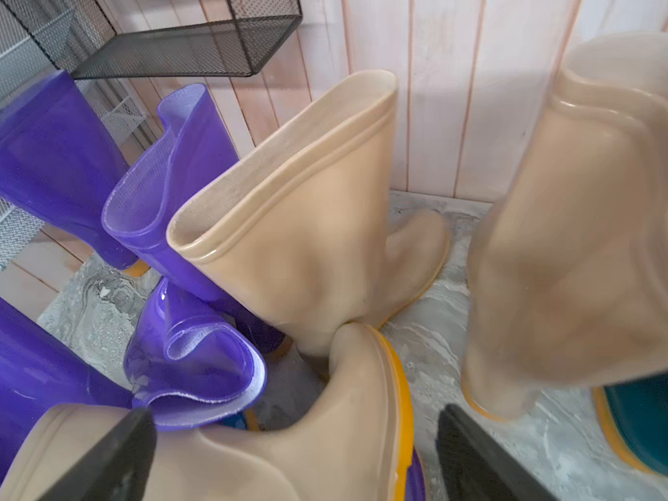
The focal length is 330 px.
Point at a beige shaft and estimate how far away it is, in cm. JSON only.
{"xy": [625, 266], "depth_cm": 13.8}
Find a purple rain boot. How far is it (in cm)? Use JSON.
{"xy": [192, 154], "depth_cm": 24.0}
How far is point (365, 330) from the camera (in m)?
0.290
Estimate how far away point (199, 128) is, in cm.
25.3
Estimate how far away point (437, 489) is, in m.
0.298
